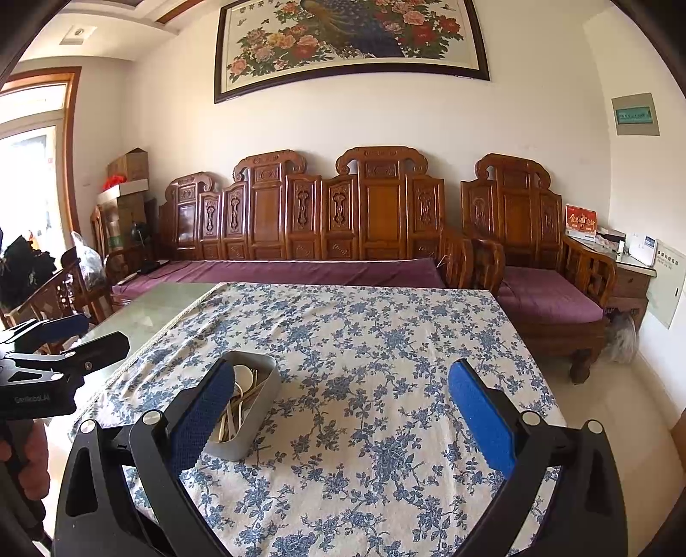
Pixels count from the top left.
**Question:** Let me know the depth of the spot at (x=201, y=292). Give it in centimeters.
**Answer:** ~89.6 centimetres.

**Question:** I'm trying to tell which is farther from the camera, the tin @ (x=257, y=422) or the spot at (x=541, y=184).
**Answer:** The spot at (x=541, y=184).

**Question:** Estimate the distance that separates the tin @ (x=257, y=422) and the spot at (x=236, y=179). Give it in centimeters.
**Answer:** ~161.7 centimetres.

**Question:** Which of the spot at (x=282, y=68) or the spot at (x=428, y=454) is the shorter distance from the camera?
**Answer:** The spot at (x=428, y=454).

**Question:** Tell me the depth offset from the spot at (x=493, y=484) to the spot at (x=523, y=253). Give it in centimeters.
**Answer:** ~101.6 centimetres.

**Question:** What depth would a depth sensor at the camera report for the spot at (x=236, y=179)? Give it in centimeters.
**Answer:** ~155.4 centimetres.

**Question:** The spot at (x=523, y=253) is how far from the spot at (x=428, y=454)? Give it in centimeters.
**Answer:** ~139.9 centimetres.

